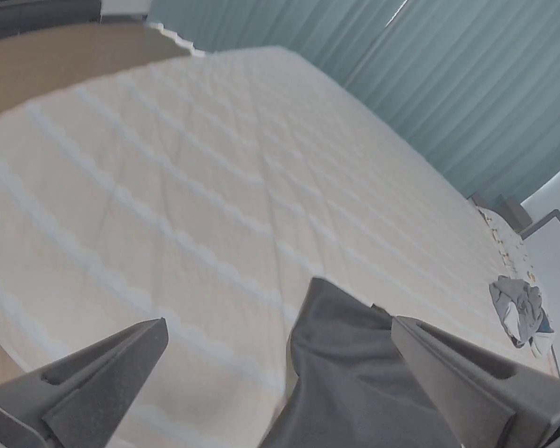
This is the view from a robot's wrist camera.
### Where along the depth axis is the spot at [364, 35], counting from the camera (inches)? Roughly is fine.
46 inches

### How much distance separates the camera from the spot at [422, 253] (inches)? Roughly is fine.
20 inches

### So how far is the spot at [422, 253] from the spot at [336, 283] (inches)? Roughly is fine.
12 inches

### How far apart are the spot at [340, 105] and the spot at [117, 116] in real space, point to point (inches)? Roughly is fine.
33 inches

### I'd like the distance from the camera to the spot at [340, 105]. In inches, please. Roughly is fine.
35 inches

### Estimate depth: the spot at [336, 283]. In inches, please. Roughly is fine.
13 inches

